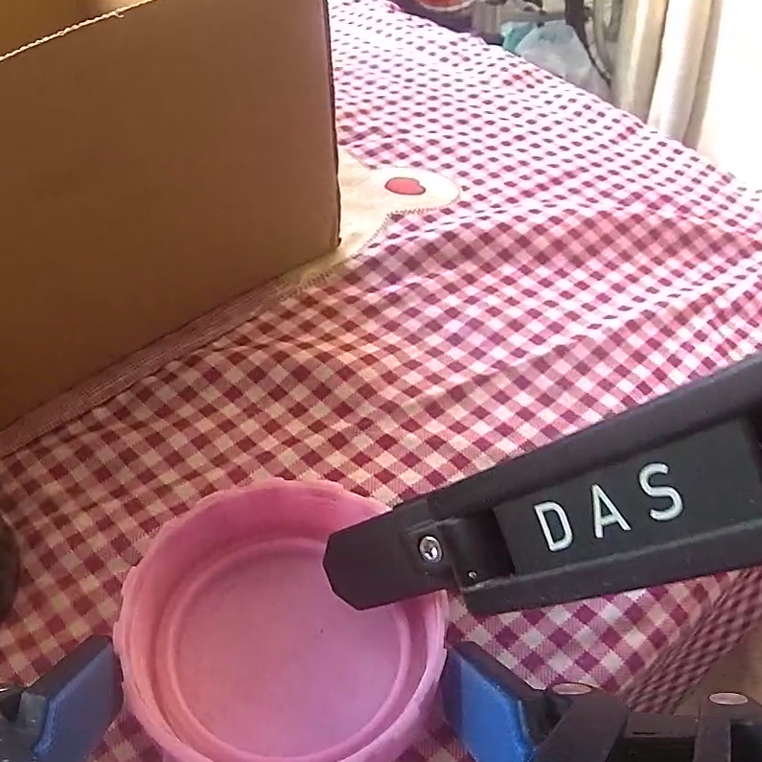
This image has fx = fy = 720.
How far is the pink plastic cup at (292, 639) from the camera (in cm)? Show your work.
Real size: about 6.1 cm
Opposite edges: (124, 672), (449, 609)
Apparent size = sqrt((449 - 124)^2 + (672 - 609)^2) = 331 px
Distance = focal length * real size / apparent size = 720 * 6.1 / 331 = 13.3 cm
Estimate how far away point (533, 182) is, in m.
0.26
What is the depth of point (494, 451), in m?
0.19
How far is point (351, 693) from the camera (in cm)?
13.3
